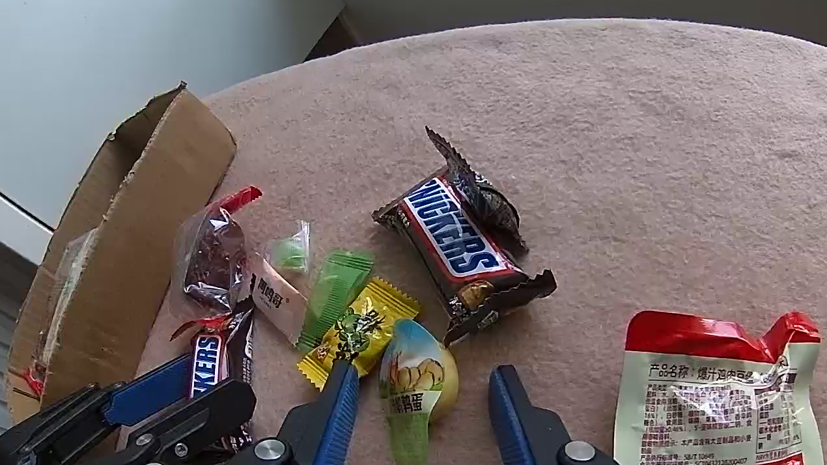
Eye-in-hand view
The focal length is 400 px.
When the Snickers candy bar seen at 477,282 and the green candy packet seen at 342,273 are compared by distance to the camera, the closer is the Snickers candy bar.
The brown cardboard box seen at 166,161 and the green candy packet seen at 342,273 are 146 mm apart.
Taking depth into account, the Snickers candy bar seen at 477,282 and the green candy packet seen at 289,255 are 92 mm apart.
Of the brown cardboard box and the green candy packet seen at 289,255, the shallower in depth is the green candy packet.
